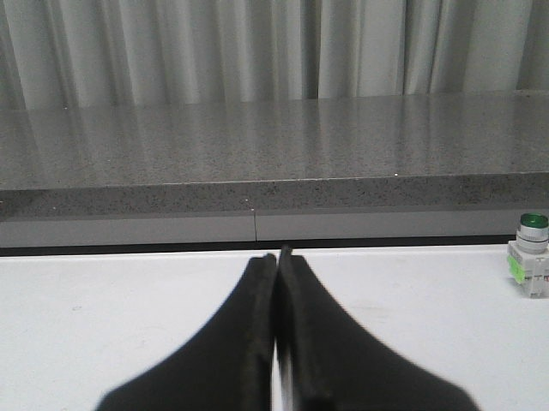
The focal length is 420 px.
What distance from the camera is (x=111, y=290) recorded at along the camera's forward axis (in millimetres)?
480

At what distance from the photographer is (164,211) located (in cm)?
53.5

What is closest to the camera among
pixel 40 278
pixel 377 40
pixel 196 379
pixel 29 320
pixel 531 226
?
pixel 196 379

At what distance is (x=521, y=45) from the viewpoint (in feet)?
3.523

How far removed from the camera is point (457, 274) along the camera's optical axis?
18.66 inches

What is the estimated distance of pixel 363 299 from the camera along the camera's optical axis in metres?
0.440

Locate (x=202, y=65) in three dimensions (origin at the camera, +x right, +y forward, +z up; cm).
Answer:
(-19.2, 111.8, 32.1)

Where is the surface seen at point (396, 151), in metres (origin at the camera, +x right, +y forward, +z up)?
(0.174, 0.605, 0.051)

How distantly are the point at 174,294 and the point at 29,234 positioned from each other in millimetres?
237

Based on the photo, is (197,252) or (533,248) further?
(197,252)

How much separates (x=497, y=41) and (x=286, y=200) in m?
0.890

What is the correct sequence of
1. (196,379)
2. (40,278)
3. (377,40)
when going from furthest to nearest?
(377,40) → (40,278) → (196,379)

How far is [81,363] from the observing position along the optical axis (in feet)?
1.232

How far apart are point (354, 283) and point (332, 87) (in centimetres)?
75.5

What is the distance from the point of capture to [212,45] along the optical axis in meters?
1.120

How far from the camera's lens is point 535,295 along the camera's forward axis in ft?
1.392

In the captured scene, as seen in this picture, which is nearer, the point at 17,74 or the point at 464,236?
the point at 464,236

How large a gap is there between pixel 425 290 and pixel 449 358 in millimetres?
98

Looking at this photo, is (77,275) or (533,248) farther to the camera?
(77,275)

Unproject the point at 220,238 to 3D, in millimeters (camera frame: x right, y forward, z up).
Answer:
(-73, 558, -69)

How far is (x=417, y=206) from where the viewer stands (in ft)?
1.693

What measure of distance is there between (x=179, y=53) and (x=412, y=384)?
114.5 cm

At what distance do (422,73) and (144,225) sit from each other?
2.758ft
